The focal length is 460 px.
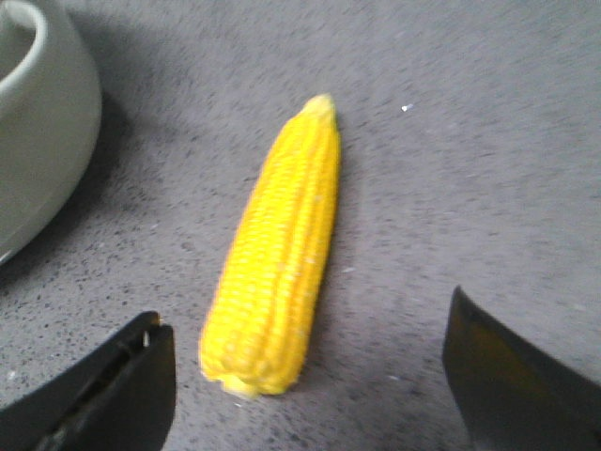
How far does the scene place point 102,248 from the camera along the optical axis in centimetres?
27.8

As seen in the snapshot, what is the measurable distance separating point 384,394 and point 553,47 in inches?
11.01

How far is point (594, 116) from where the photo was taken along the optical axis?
30.9 centimetres

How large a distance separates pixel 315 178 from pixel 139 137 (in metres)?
0.14

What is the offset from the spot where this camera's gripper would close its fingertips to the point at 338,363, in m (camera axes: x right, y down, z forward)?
(0.018, 0.045, 0.123)

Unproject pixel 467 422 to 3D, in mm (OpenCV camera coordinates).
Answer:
(38, 47, 105)

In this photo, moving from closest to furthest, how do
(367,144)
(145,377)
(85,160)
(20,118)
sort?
(145,377) < (20,118) < (85,160) < (367,144)

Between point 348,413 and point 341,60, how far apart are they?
0.798 feet

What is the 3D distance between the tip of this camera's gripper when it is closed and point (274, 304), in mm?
92

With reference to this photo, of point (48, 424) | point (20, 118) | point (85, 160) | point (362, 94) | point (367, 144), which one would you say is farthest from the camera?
point (362, 94)

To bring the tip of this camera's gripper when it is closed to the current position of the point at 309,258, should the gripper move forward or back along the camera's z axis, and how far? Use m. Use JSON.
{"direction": "forward", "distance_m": 0.109}

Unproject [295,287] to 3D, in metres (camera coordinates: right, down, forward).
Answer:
(-0.001, 0.033, 0.214)

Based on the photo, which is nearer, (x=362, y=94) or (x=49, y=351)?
(x=49, y=351)

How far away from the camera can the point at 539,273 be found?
10.13 inches

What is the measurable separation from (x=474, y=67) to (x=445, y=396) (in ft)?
0.75

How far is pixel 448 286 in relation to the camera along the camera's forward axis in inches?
10.09

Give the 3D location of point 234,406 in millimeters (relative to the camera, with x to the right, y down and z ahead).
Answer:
(-32, 95, 232)

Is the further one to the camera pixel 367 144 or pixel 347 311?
pixel 367 144

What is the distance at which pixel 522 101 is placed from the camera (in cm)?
31.8

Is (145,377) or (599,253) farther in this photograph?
(599,253)

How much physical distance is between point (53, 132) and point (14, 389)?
13.4 centimetres

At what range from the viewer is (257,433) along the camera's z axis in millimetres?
225

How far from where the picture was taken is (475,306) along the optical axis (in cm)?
10.9

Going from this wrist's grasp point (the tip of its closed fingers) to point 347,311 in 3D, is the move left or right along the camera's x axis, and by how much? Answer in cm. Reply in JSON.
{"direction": "right", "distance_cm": 2.4}

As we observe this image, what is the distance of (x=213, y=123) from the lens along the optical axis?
0.32m

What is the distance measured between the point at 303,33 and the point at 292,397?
0.877 ft

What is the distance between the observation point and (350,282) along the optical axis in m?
0.26
